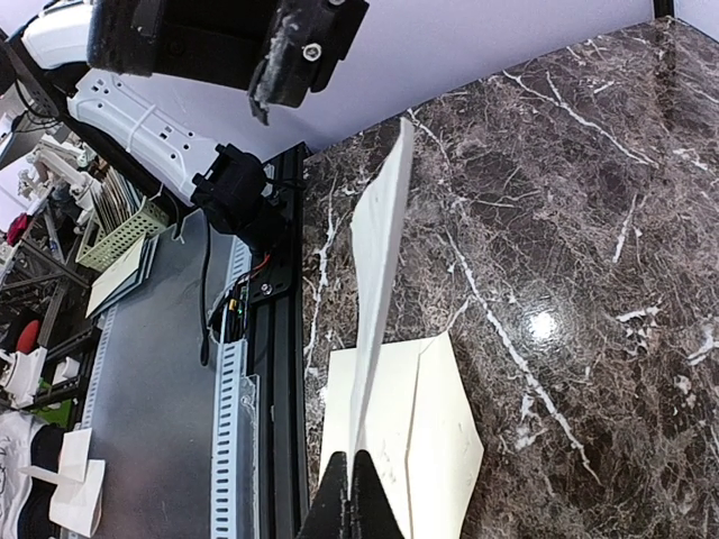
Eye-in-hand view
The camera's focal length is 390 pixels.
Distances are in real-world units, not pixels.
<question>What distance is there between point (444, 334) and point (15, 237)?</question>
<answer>354.2 cm</answer>
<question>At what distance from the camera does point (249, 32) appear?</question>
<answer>12.0 cm</answer>
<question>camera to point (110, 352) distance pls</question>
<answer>61.0 cm</answer>
